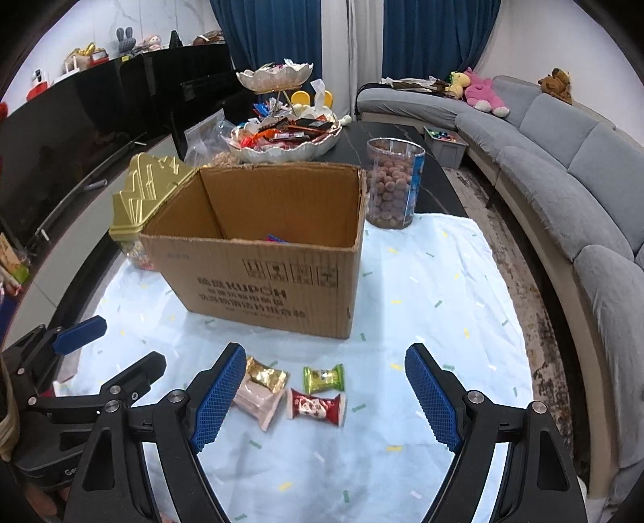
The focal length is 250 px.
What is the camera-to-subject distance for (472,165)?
1.488m

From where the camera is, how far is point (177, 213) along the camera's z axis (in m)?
0.275

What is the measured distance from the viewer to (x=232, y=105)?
5.371ft

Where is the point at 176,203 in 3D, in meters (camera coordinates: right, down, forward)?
(-0.192, -0.095, 0.269)

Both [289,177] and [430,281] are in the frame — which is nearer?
[289,177]

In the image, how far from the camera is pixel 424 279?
0.349m

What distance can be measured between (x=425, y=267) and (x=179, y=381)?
387 millimetres

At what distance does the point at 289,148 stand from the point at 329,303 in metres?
0.398

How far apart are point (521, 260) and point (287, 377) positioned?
1177 millimetres

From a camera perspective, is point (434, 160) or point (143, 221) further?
point (434, 160)

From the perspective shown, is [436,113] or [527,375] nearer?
[527,375]

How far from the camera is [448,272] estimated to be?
355mm

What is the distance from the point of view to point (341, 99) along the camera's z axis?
6.600 ft

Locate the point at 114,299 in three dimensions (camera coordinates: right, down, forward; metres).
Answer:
(-0.397, 0.043, 0.340)

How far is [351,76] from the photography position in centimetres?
181.2

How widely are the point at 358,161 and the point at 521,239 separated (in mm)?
980

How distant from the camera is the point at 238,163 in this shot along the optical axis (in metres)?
0.612

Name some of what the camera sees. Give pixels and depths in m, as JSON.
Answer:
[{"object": "pale blue cloth", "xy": [443, 290], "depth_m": 0.335}, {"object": "open cardboard box", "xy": [266, 282], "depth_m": 0.223}]
